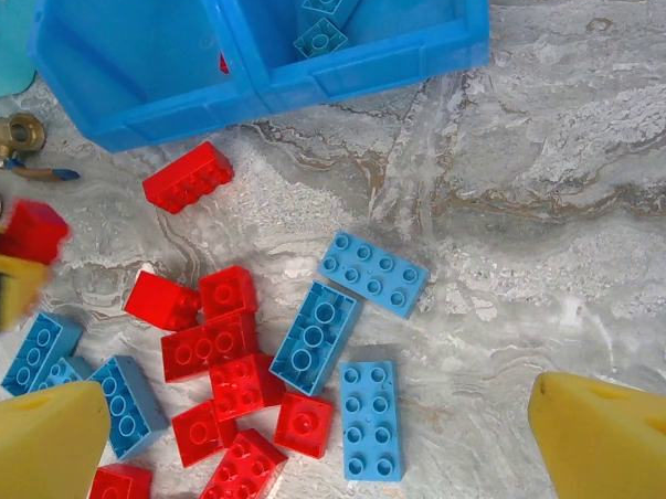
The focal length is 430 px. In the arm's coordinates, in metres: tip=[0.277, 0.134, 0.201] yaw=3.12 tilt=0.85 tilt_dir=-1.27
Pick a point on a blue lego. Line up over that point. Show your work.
Blue lego: pixel (372, 443)
Spot straight below the gripper: (424, 394)
Offset right in the image ~ -0.028 m
Offset up in the image ~ -0.026 m
Image right, in the arm's axes = (cos(yaw), sin(yaw)) = (cos(3.12), sin(3.12)) = (-1.000, 0.022)
Image up, in the arm's axes = (-sin(yaw), cos(yaw)) = (-0.022, -1.000)
Move = offset right * image right + offset up * image up = -0.028 * (-1.000, 0.022) + (-0.026) * (-0.022, -1.000) = (0.029, 0.025) m
Goal = tip + move = (0.277, 0.134) + (0.029, 0.025) = (0.306, 0.159) m
Distance to move = sqrt(0.029**2 + 0.025**2) = 0.038 m
Lined up before moving (within 0.02 m)? 0.038 >= 0.02, so no
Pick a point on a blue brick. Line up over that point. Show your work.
Blue brick: pixel (306, 358)
Spot straight below the gripper: (424, 394)
Offset right in the image ~ -0.070 m
Offset up in the image ~ 0.023 m
Image right, in the arm's axes = (cos(yaw), sin(yaw)) = (cos(3.12), sin(3.12)) = (-1.000, 0.022)
Image up, in the arm's axes = (-sin(yaw), cos(yaw)) = (-0.022, -1.000)
Move = offset right * image right + offset up * image up = -0.070 * (-1.000, 0.022) + 0.023 * (-0.022, -1.000) = (0.069, -0.025) m
Goal = tip + move = (0.277, 0.134) + (0.069, -0.025) = (0.346, 0.109) m
Distance to move = sqrt(0.069**2 + (-0.025)**2) = 0.073 m
Lined up before moving (within 0.02 m)? 0.073 >= 0.02, so no
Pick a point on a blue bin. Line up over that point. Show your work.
Blue bin: pixel (127, 41)
Spot straight below the gripper: (424, 394)
Offset right in the image ~ -0.229 m
Offset up in the image ~ 0.305 m
Image right, in the arm's axes = (cos(yaw), sin(yaw)) = (cos(3.12), sin(3.12)) = (-1.000, 0.022)
Image up, in the arm's axes = (-sin(yaw), cos(yaw)) = (-0.022, -1.000)
Move = offset right * image right + offset up * image up = -0.229 * (-1.000, 0.022) + 0.305 * (-0.022, -1.000) = (0.222, -0.310) m
Goal = tip + move = (0.277, 0.134) + (0.222, -0.310) = (0.499, -0.176) m
Distance to move = sqrt(0.222**2 + (-0.310)**2) = 0.381 m
Lined up before moving (within 0.02 m)? 0.381 >= 0.02, so no
